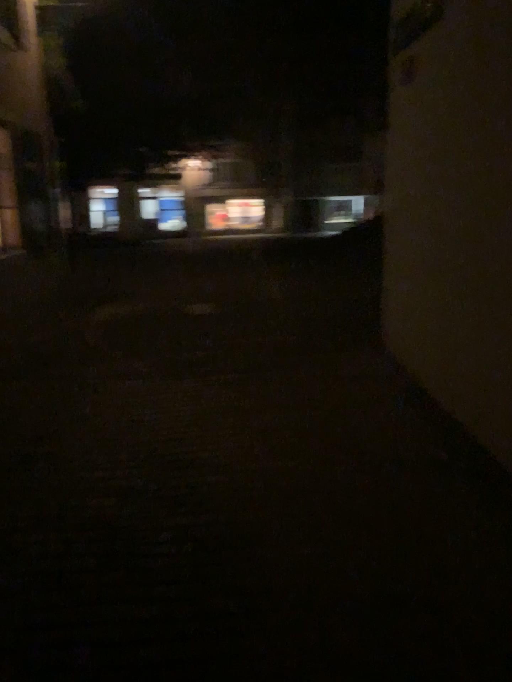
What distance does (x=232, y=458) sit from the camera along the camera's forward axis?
327cm

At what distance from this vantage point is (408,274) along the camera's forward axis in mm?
3857

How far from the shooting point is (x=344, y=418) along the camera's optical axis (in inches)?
147

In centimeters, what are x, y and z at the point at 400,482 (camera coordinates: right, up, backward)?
(73, -75, -289)

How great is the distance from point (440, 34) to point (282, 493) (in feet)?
8.48

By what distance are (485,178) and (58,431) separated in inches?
113

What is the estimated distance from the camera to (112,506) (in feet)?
9.24

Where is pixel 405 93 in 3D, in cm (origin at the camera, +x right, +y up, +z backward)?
(98, 157, -373)

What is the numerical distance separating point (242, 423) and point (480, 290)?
173cm

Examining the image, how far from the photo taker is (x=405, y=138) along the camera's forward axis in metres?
3.81

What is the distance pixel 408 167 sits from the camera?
3.81m

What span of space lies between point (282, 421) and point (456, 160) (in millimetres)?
1874

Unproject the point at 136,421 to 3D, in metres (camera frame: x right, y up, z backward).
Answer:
(-0.80, -0.59, -3.83)

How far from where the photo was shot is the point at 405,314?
13.0ft

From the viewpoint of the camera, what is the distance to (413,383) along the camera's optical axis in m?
4.14

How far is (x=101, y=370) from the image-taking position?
4.81 meters
